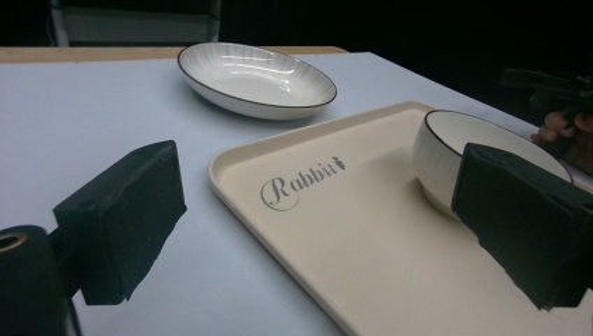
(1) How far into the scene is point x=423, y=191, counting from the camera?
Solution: 28.4 centimetres
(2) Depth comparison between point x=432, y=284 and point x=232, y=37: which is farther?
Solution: point x=232, y=37
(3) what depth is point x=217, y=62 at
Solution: 38.3 centimetres
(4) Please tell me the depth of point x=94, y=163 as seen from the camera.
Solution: 21.0 centimetres
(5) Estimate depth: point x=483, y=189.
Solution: 8.1 centimetres
